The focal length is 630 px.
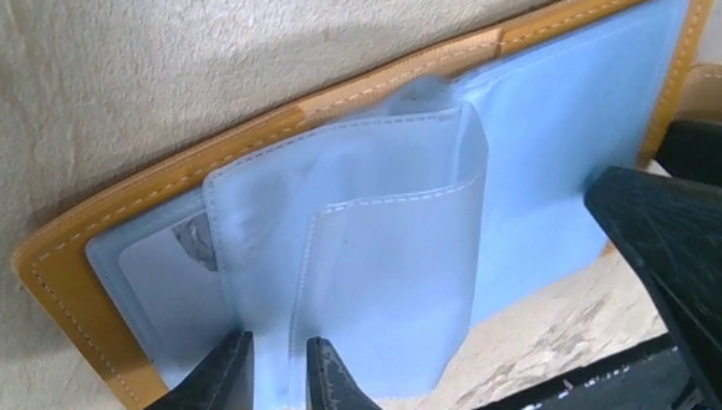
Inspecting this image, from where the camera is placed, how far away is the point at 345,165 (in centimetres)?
12.7

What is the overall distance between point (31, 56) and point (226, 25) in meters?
0.030

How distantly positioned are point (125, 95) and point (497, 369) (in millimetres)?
205

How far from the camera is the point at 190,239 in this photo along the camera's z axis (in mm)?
119

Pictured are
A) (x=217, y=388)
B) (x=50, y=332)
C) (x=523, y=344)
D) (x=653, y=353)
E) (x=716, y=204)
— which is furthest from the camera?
(x=653, y=353)

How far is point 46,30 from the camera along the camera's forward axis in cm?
8.9

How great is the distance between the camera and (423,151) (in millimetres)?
133

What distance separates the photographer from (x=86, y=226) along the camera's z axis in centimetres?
10.8

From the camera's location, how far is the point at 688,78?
175mm

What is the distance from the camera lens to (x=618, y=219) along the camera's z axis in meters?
0.168

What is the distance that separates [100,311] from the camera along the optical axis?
120mm

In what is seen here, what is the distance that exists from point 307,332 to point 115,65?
81 mm

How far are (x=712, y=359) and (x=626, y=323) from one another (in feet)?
0.500

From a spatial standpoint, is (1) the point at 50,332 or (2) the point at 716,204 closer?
(1) the point at 50,332

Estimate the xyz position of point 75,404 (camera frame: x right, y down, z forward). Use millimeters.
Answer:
(-68, 48, 144)

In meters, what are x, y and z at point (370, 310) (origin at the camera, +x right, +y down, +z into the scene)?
(0.002, 0.027, 0.159)

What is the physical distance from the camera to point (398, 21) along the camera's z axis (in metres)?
0.121

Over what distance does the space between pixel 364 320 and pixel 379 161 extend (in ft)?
0.161

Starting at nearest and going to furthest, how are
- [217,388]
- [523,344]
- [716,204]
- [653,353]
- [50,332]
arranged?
[217,388], [50,332], [716,204], [523,344], [653,353]

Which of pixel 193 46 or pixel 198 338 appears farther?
pixel 198 338

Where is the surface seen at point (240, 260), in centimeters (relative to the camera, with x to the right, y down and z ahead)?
(-2.5, 1.1, 12.9)

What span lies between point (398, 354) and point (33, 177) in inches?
4.27
